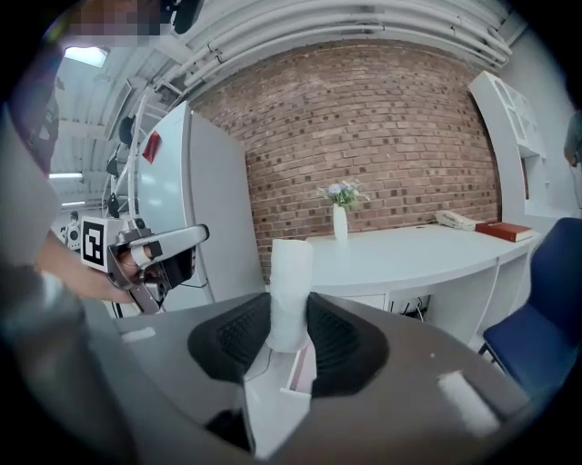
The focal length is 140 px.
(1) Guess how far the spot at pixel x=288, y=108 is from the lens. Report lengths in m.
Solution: 0.865
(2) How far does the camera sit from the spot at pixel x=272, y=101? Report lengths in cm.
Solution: 88.9
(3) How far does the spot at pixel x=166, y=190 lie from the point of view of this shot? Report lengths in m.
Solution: 0.468
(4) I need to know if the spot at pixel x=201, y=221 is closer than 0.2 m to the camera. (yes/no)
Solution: no
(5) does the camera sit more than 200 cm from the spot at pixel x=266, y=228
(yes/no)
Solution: no
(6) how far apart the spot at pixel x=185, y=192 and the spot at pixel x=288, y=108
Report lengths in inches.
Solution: 38.3
